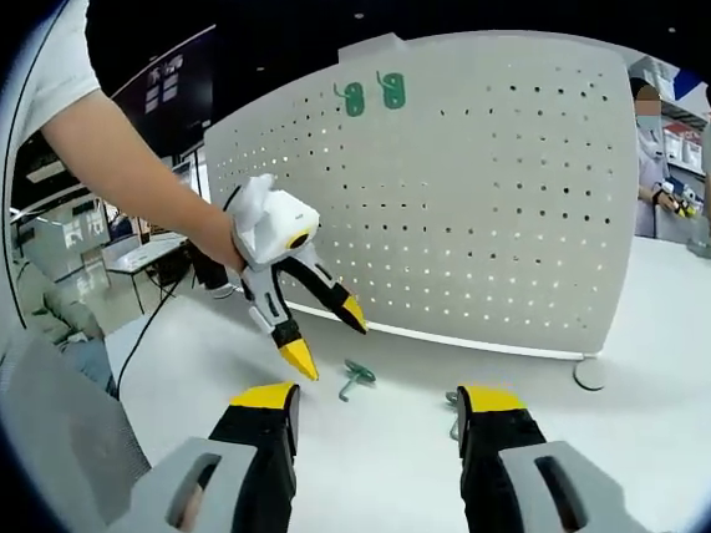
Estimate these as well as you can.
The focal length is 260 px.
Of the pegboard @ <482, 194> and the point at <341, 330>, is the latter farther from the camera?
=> yes
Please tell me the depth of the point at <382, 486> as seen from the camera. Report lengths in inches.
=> 6.2
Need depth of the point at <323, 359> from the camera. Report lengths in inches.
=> 13.0
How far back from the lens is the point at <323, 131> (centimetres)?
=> 31.3
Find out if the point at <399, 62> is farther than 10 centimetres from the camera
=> yes
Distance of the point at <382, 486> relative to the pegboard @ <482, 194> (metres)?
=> 0.289
